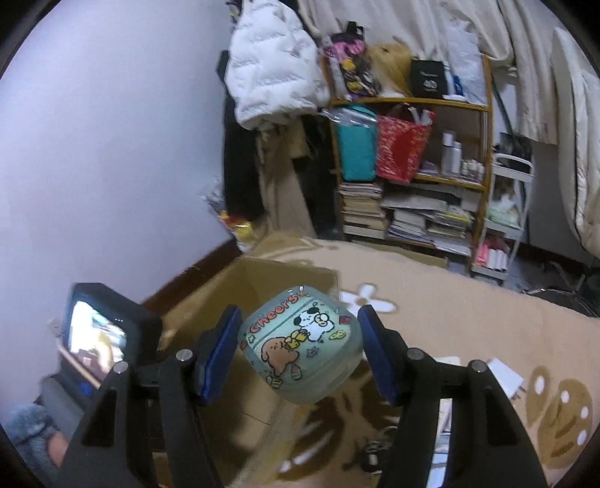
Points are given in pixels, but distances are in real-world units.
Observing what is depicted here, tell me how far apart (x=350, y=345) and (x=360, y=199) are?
0.99m

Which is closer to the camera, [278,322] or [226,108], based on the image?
[278,322]

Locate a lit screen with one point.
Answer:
[99,338]

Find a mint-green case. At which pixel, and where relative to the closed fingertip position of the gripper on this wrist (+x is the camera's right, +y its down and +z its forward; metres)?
(302, 347), offset (0.000, 0.006, -0.036)

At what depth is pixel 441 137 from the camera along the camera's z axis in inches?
31.41

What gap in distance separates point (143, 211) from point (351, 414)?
43.94 inches

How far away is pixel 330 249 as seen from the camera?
50.9 cm

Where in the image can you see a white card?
[504,379]

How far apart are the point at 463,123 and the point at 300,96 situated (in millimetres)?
761

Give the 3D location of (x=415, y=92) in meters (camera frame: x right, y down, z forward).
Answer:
(0.452, -0.612, 0.671)

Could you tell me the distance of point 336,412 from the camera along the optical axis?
21.8 cm

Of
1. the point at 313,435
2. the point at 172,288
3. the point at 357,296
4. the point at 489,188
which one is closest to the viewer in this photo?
the point at 313,435

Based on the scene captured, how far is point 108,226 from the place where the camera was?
779 millimetres

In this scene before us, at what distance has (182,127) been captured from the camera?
0.92 m

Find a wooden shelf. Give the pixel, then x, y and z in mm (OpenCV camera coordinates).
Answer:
(447, 181), at (592, -270, 766)

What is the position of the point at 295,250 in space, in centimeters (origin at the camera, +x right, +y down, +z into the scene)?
(-1.1, 0.4, 53.8)

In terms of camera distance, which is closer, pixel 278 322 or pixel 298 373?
pixel 298 373

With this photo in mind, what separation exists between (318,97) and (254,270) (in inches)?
29.26

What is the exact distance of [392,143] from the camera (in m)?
0.76

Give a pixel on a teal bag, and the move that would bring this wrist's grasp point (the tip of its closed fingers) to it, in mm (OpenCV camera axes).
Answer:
(354,150), offset (223, -437, 737)

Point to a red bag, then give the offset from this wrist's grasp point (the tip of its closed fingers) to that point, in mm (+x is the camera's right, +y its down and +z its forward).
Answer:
(401, 150), offset (379, -404, 621)

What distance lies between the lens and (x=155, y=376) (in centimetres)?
6.2

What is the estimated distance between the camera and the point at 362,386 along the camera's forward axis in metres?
0.24
